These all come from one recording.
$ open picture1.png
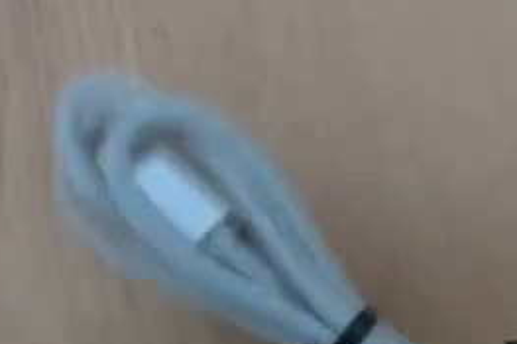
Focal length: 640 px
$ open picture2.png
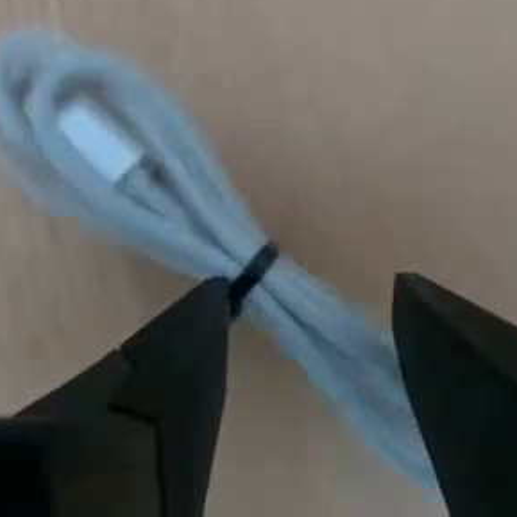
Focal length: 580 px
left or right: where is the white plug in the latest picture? left
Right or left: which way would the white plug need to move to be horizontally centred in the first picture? right
